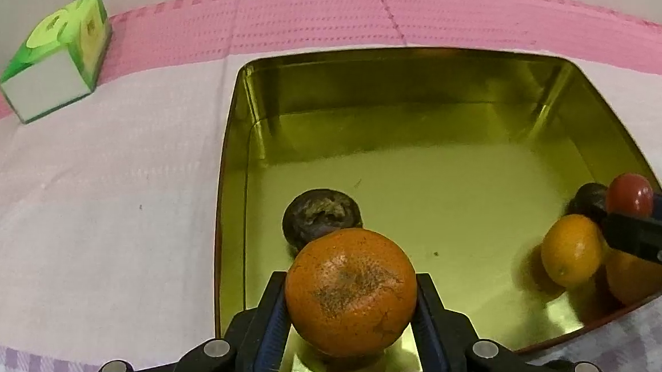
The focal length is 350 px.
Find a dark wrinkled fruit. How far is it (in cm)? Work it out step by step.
Pixel: (317, 212)
Edge pixels: (282, 228), (354, 201)
Size in pixels = sqrt((354 - 282)^2 + (228 - 201)^2) = 77 px
Real size ≈ 3.7 cm
Distance from the camera = focal length * real size / size in pixels = 350 * 3.7 / 77 = 16.8 cm
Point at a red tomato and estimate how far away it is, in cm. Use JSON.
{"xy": [628, 191], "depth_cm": 13.0}
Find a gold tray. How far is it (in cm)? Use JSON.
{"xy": [460, 152], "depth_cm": 21.9}
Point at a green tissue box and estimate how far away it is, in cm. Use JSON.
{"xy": [69, 67], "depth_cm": 22.9}
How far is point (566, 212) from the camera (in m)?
0.194
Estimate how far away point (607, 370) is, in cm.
13.6
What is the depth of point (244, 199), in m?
0.191
